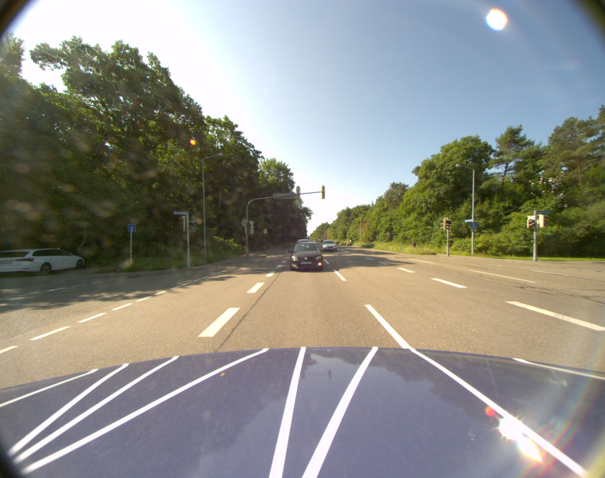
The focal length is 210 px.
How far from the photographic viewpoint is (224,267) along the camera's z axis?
14.1 metres

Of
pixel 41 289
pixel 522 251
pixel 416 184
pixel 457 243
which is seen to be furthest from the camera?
pixel 416 184

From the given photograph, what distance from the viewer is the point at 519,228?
19.8 m

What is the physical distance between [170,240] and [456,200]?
35.7m

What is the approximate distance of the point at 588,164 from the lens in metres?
25.4

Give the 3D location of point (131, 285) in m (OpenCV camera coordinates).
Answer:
(-6.90, 1.78, 8.53)

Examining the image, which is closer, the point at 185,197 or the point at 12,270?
the point at 12,270

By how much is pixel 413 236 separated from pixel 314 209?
4815 cm

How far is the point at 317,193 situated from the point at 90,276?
16.0 meters

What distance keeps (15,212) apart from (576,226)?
40100 millimetres

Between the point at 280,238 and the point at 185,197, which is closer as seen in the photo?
the point at 185,197

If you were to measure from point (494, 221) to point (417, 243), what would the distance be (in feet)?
26.8

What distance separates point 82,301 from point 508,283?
13695 millimetres

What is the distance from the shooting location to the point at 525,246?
62.1 ft

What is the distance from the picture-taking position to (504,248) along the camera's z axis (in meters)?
19.4

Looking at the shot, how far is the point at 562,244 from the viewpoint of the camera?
63.4 feet

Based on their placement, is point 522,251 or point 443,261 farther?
point 522,251

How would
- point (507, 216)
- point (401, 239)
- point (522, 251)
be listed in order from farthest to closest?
point (401, 239)
point (507, 216)
point (522, 251)

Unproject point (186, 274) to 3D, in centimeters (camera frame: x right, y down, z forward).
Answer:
(-631, 178, 1145)

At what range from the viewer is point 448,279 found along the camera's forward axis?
825 centimetres

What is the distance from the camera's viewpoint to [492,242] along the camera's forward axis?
784 inches

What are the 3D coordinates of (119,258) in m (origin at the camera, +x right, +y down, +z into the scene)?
(-14.16, 1.32, 16.35)

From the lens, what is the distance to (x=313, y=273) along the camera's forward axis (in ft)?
33.7
